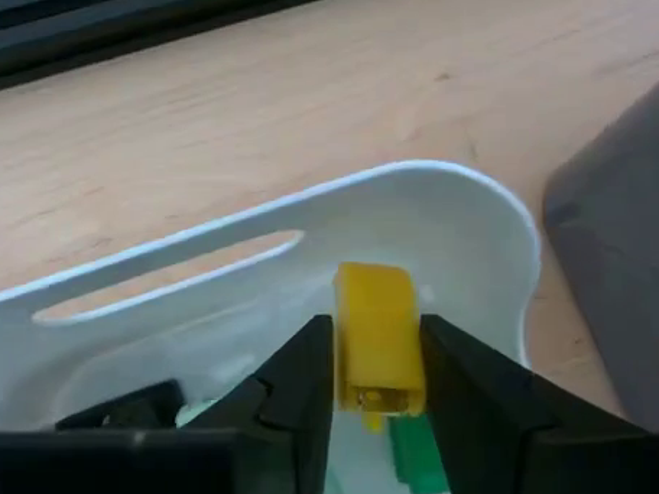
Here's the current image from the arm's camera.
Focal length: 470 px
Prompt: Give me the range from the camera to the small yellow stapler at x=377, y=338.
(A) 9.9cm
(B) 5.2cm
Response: A

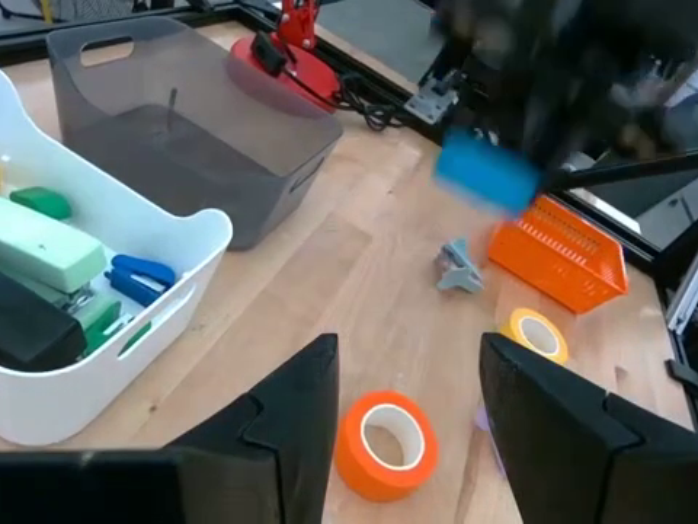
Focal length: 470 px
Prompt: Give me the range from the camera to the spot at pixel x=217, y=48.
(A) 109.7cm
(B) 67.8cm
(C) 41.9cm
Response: C

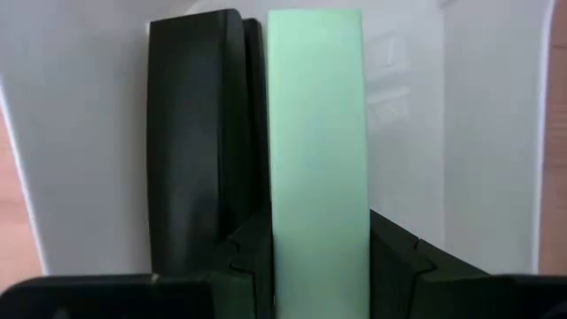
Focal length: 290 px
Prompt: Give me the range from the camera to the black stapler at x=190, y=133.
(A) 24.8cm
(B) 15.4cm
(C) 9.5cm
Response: C

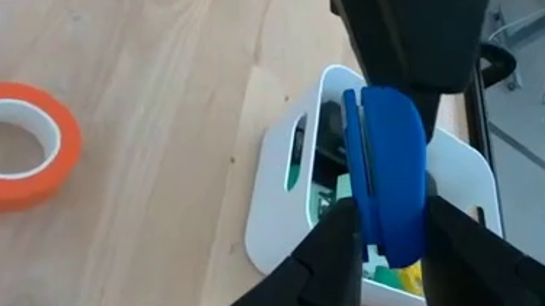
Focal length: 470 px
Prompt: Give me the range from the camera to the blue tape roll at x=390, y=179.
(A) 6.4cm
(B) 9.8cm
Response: B

